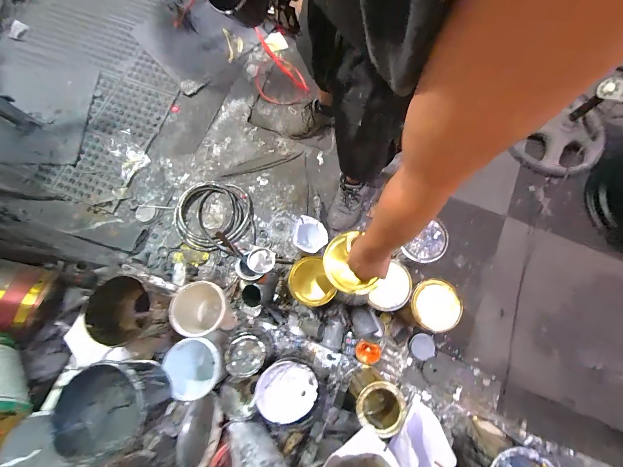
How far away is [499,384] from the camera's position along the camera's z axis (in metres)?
1.058

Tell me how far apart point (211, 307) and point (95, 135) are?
1286 mm

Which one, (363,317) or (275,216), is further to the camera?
(275,216)

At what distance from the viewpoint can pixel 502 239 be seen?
1191mm

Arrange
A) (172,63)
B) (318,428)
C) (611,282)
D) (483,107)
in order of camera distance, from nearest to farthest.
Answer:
(483,107) < (318,428) < (611,282) < (172,63)

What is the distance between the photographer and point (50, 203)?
4.052 feet

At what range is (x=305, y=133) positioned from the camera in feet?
4.149

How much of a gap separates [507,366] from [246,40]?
1.905 metres

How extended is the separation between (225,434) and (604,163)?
68.96 inches

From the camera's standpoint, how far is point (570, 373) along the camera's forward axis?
107.5cm

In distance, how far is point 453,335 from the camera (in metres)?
1.092

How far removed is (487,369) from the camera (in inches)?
42.36

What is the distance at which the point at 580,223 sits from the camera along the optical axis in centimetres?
121.1

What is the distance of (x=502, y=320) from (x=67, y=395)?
131.7cm

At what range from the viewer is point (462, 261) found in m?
1.156

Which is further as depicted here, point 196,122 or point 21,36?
point 21,36

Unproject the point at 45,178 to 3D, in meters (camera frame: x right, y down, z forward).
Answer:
(-1.225, -0.253, 1.286)

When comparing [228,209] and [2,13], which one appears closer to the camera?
[228,209]

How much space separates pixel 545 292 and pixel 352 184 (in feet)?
3.080

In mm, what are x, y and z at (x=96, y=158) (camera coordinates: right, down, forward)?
(-1018, -355, 1322)

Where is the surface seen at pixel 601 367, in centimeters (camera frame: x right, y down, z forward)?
(109.6, 50.7, 105.8)

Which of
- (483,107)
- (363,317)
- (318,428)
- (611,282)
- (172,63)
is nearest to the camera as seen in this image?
(483,107)

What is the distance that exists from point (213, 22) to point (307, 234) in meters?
1.323
